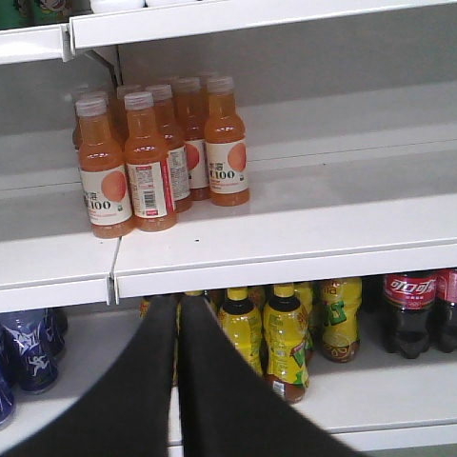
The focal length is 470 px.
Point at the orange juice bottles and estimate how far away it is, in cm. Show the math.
Location: (151, 157)
Edges: (138, 92), (156, 230)
Size in pixels = √((156 − 138)² + (230 − 92)²) = 139 px
Physical size ≈ 19.9 cm
Distance = focal length × physical size / size in pixels = 470 × 19.9 / 139 = 67.3 cm
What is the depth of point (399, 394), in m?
0.74
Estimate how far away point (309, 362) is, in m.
0.82
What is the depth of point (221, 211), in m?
0.74
